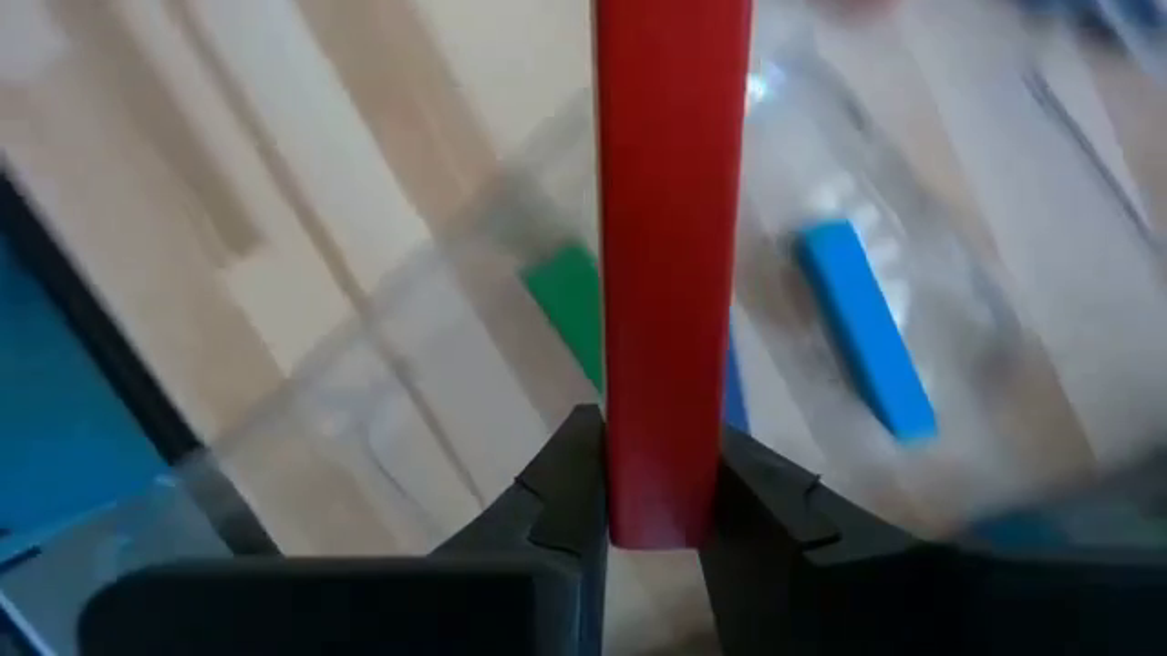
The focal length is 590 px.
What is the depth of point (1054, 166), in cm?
19.5
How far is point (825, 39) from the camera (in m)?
0.195
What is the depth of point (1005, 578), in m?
0.035
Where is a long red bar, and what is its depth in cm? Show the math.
Pixel: (668, 256)
Edge pixels: (600, 275), (732, 275)
Size in the image = 732 - 600 = 132 px
Real size ~ 1.5 cm
Distance from the camera = focal length * real size / size in the image = 590 * 1.5 / 132 = 6.7 cm
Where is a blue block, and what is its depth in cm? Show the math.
Pixel: (870, 350)
Edge pixels: (816, 222), (909, 440)
Size in the image = sqrt((909 - 816)**2 + (440 - 222)**2) = 237 px
Real size ~ 7.8 cm
Distance from the camera = focal length * real size / size in the image = 590 * 7.8 / 237 = 19.4 cm
